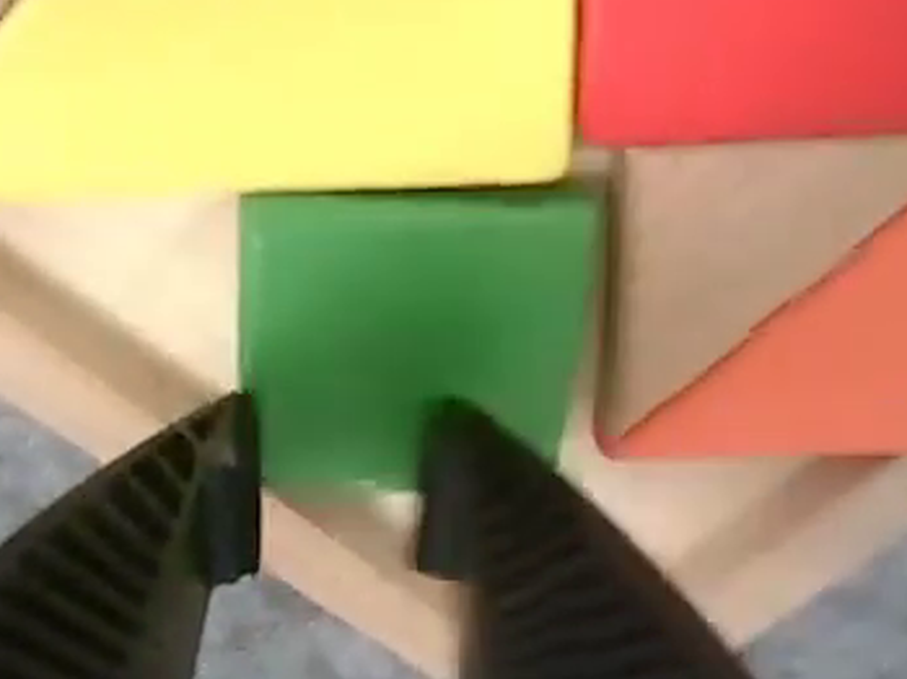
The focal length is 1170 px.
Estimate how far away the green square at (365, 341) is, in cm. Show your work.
Physical size ≈ 3.6 cm
Edge pixels: (240, 347), (587, 332)
Size in pixels = √((587 - 240)² + (347 - 332)²) = 347 px
Distance from the camera = focal length × physical size / size in pixels = 1170 × 3.6 / 347 = 12.1 cm
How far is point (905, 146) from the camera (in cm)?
11.2
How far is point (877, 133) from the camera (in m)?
0.110
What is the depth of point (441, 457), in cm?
11.6
